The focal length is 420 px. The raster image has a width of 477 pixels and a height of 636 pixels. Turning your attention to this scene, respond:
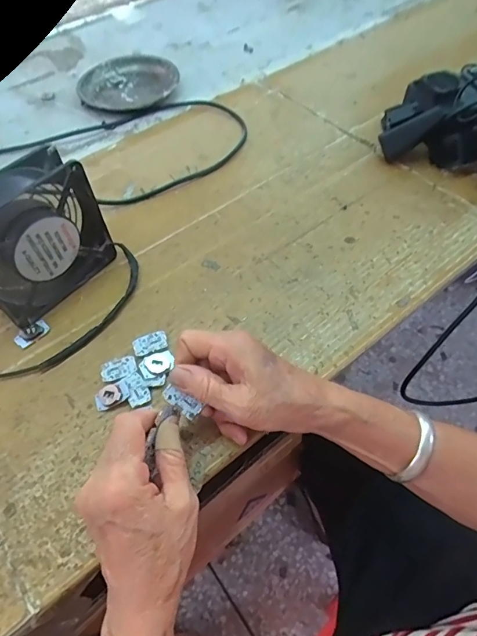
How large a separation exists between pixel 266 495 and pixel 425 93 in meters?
0.86

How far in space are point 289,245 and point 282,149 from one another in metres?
0.17

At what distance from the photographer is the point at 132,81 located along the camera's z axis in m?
0.64

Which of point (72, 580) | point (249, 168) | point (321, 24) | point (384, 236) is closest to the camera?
point (72, 580)

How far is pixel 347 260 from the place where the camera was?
0.43 m

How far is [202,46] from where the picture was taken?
2.281 feet

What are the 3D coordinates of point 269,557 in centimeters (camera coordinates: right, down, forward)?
(7.0, 54.3, 96.1)

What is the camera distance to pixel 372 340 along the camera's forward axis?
1.250 feet

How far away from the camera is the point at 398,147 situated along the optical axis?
0.49 meters

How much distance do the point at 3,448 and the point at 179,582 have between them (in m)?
0.18

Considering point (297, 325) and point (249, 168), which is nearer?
point (297, 325)

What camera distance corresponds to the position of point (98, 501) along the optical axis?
0.25 meters

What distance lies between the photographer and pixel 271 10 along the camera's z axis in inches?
30.74

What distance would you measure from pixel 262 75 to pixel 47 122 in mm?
316

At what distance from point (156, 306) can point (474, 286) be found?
130.6 cm

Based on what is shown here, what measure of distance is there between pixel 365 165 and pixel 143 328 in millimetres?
336

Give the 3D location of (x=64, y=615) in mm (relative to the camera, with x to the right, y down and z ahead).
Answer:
(-121, 207, 295)

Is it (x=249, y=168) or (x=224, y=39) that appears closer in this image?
(x=249, y=168)

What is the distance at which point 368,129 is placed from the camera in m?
0.54

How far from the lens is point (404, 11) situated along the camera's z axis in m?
0.76

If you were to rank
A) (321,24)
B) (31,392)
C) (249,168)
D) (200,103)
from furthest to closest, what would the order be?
(321,24), (200,103), (249,168), (31,392)

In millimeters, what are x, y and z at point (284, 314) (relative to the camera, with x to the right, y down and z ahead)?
(43, -3, 397)

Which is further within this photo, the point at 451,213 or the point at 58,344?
the point at 451,213
